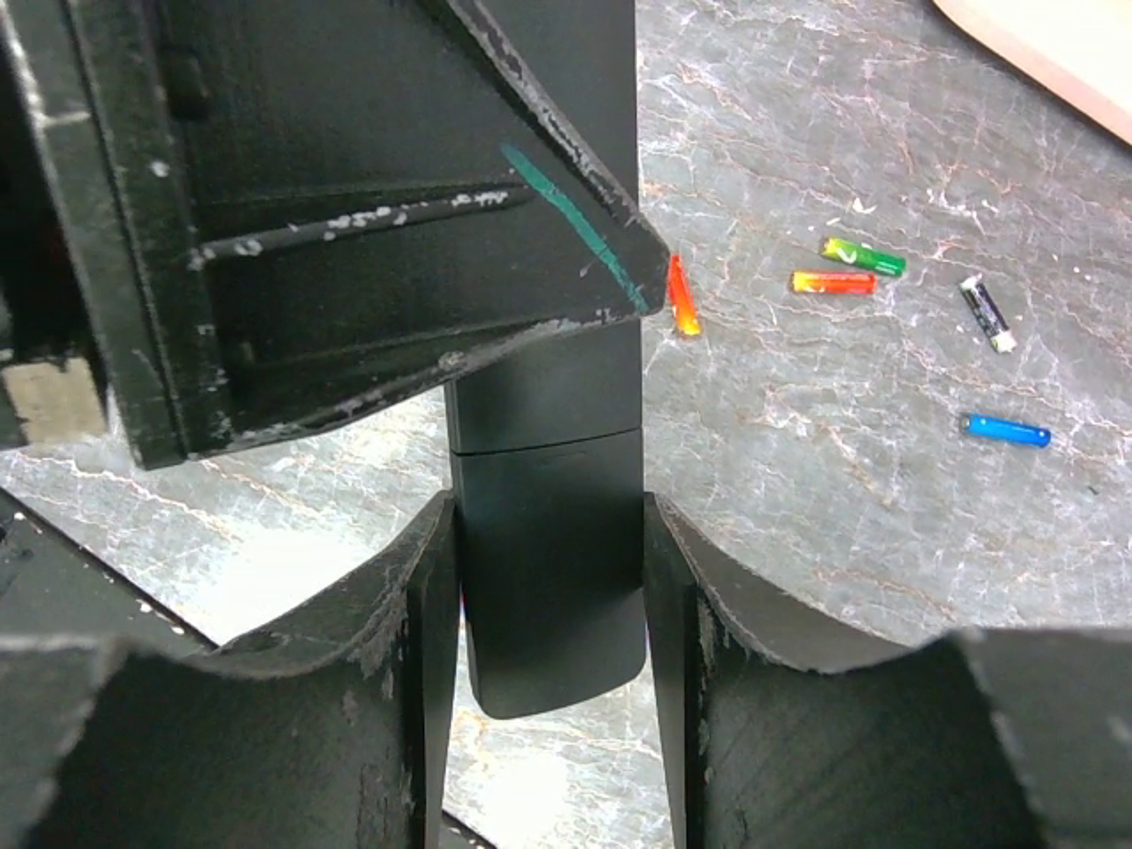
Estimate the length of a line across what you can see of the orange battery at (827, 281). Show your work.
Real size ≈ 4.3 cm
Edge pixels: (793, 281), (876, 283)
Size in the image = √((876 - 793)² + (283 - 281)²) = 83 px
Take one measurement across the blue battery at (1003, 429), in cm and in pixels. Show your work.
Real size ≈ 4.5 cm
Edge pixels: (964, 422), (1048, 439)
Size in the image = √((1048 - 964)² + (439 - 422)²) = 86 px
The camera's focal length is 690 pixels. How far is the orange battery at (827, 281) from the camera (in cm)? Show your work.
Depth = focal length · real size / size in the image = 690 · 4.3 / 83 = 35.7 cm
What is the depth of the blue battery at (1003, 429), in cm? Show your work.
Depth = focal length · real size / size in the image = 690 · 4.5 / 86 = 36.1 cm
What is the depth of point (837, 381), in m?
0.356
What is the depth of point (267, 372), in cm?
8.1
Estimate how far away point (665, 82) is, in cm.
37.9
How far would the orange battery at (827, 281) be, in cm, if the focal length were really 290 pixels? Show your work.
Depth = focal length · real size / size in the image = 290 · 4.3 / 83 = 15.0 cm
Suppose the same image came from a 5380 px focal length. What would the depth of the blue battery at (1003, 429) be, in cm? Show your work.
Depth = focal length · real size / size in the image = 5380 · 4.5 / 86 = 281.5 cm
